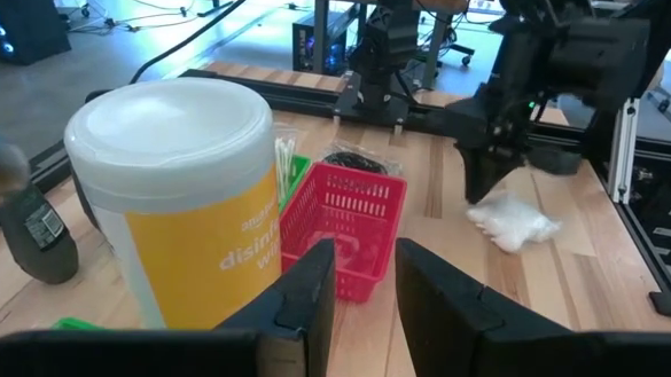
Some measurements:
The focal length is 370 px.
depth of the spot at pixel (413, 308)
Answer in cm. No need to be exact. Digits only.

9

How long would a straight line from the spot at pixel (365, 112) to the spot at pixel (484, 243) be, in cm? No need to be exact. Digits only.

31

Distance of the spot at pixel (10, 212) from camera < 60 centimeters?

Yes

